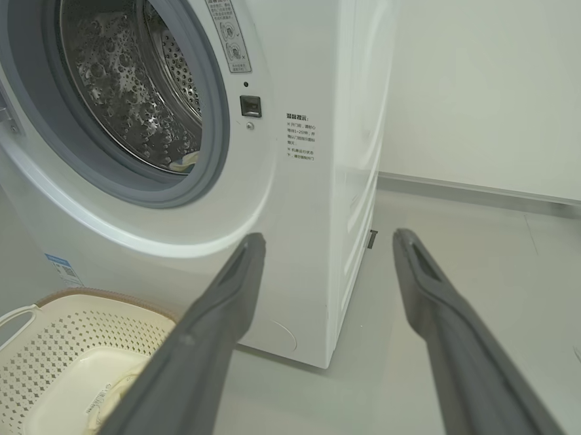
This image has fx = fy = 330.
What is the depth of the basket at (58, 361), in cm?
51.0
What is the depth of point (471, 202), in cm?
104.0
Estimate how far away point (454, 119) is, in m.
0.884
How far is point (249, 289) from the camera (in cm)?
8.7
